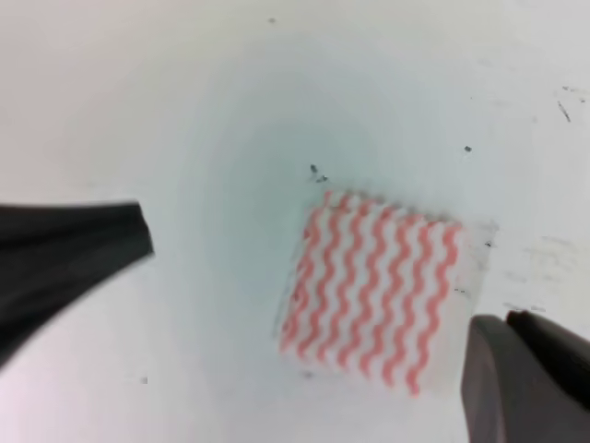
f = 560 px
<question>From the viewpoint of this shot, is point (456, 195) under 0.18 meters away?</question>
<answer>nope</answer>
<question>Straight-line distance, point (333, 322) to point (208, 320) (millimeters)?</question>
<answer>89 millimeters</answer>
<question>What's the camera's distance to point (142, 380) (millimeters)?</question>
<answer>397 millimeters</answer>
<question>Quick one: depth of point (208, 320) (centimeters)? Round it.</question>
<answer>39 centimeters</answer>
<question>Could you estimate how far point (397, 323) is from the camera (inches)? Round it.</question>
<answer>14 inches</answer>
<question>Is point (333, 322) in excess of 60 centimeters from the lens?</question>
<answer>nope</answer>
